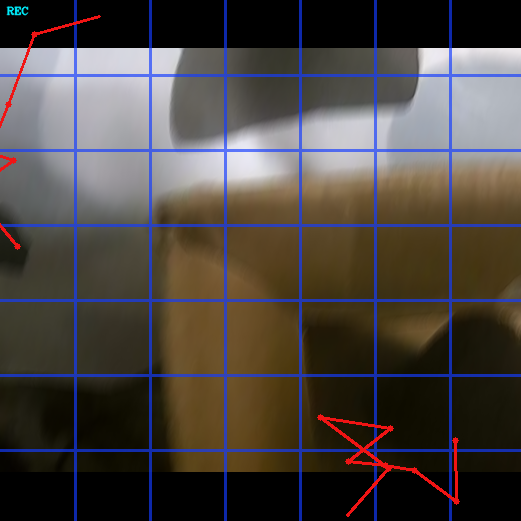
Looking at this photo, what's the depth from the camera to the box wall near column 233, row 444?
8.8cm
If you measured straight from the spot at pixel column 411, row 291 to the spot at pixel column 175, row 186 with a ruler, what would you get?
5.3cm
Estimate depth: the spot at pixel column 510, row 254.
10.1cm
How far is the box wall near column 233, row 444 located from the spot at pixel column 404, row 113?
7.2cm
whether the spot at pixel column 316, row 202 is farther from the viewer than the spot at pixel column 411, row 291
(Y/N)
N
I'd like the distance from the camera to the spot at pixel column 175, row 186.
12.2cm
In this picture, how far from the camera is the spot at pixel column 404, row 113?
11.6cm
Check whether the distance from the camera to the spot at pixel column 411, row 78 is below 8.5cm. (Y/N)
N
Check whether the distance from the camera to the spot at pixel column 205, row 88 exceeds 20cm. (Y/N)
N
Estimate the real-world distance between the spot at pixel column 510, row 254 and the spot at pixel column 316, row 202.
4.3cm
